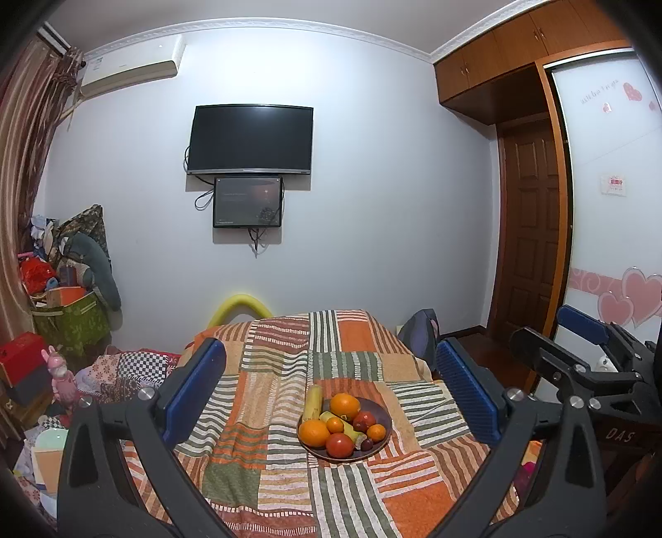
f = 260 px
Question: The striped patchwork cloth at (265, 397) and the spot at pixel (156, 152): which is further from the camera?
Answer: The spot at pixel (156, 152)

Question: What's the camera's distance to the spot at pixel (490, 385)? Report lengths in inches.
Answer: 2.9 inches

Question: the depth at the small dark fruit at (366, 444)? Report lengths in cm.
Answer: 38.5 centimeters

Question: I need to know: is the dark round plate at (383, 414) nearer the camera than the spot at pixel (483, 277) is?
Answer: Yes

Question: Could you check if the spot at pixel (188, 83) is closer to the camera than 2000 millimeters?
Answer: Yes

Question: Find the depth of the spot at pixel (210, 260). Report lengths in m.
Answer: 1.386 meters

